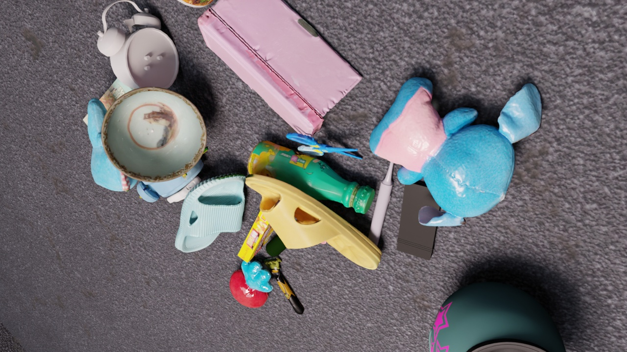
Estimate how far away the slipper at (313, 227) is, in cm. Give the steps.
Edge pixels: (245, 178), (375, 269)
Physical size parallel to the image plane ≈ 25.5 cm
Size in pixels = sqrt((375 - 245)^2 + (269 - 178)^2) = 159 px
Focal length ≈ 450 px
Depth = focal length * physical size / size in pixels = 450 * 25.5 / 159 = 72.2 cm
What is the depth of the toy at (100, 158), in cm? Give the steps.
Edge pixels: (89, 101), (128, 190)
Physical size parallel to the image plane ≈ 18.4 cm
Size in pixels = sqrt((128 - 89)^2 + (190 - 101)^2) = 97 px
Depth = focal length * physical size / size in pixels = 450 * 18.4 / 97 = 85.4 cm
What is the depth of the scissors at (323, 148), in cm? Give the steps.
Edge pixels: (292, 140), (361, 157)
Physical size parallel to the image plane ≈ 11.2 cm
Size in pixels = sqrt((361 - 292)^2 + (157 - 140)^2) = 71 px
Depth = focal length * physical size / size in pixels = 450 * 11.2 / 71 = 71.0 cm
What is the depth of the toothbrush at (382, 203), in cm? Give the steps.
Edge pixels: (391, 162), (373, 242)
Physical size parallel to the image plane ≈ 12.9 cm
Size in pixels = sqrt((391 - 373)^2 + (242 - 162)^2) = 82 px
Depth = focal length * physical size / size in pixels = 450 * 12.9 / 82 = 70.8 cm
